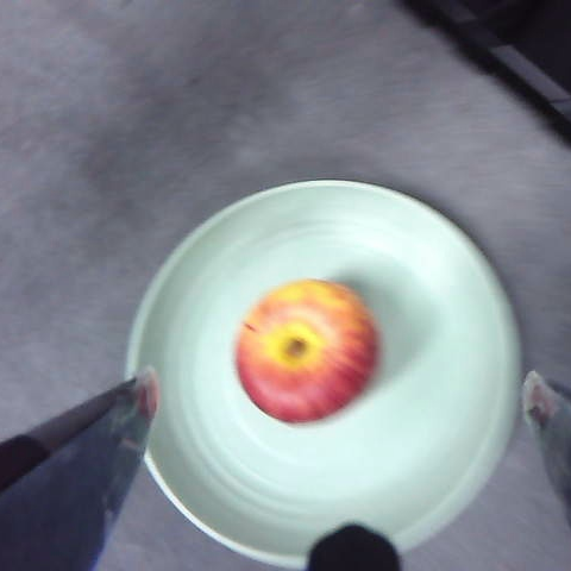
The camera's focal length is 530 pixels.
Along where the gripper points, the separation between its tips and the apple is 9.0 cm.
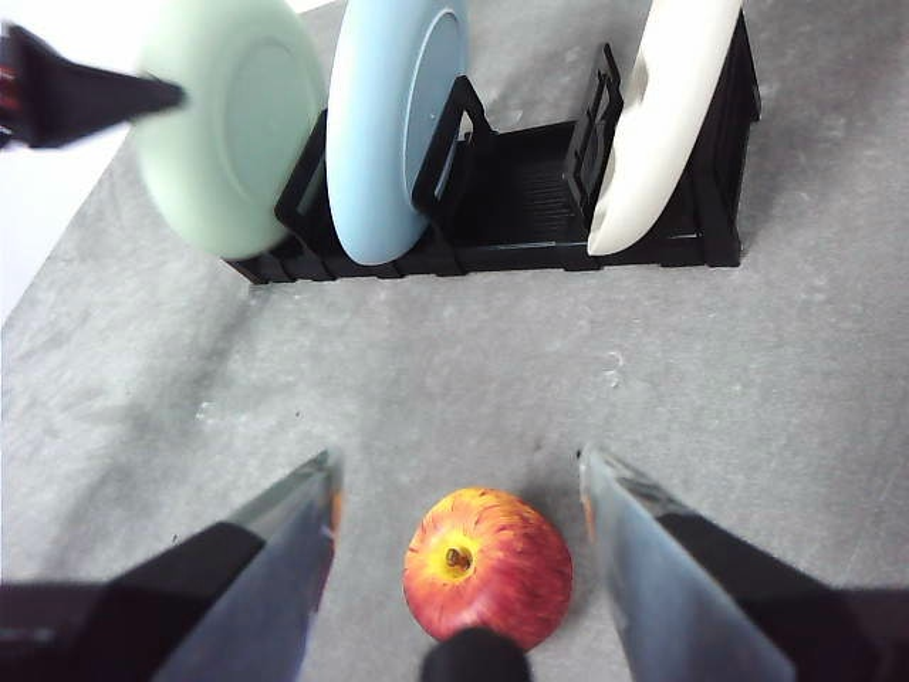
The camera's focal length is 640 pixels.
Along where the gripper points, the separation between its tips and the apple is 9.6 cm.
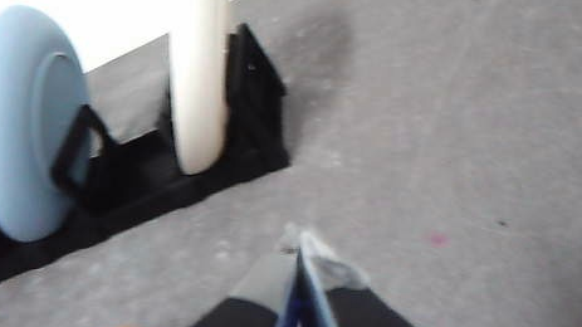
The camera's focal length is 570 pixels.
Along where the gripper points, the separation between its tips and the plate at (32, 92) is 29.0 cm.
